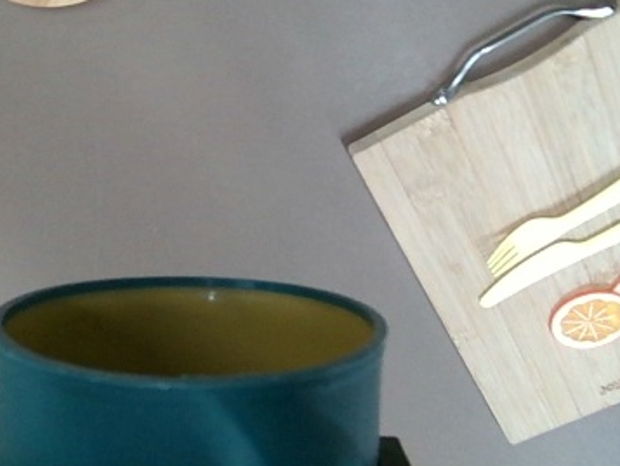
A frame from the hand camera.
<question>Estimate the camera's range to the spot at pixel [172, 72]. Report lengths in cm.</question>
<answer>40.9 centimeters</answer>
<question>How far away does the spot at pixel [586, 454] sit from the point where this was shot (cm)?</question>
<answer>65.0 centimeters</answer>
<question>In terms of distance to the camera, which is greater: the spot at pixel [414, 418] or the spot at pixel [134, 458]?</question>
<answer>The spot at pixel [414, 418]</answer>
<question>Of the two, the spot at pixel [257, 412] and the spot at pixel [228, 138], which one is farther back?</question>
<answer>The spot at pixel [228, 138]</answer>
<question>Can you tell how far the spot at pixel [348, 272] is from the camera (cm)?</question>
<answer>50.6 centimeters</answer>
